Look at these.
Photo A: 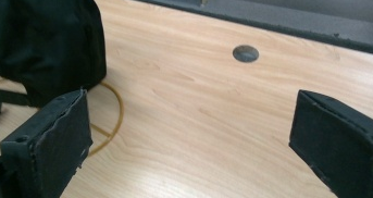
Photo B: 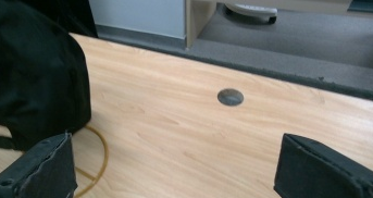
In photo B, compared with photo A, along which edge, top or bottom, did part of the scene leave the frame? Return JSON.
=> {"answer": "bottom"}
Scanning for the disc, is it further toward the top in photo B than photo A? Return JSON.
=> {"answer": "no"}
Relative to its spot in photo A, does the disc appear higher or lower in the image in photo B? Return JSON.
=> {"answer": "lower"}
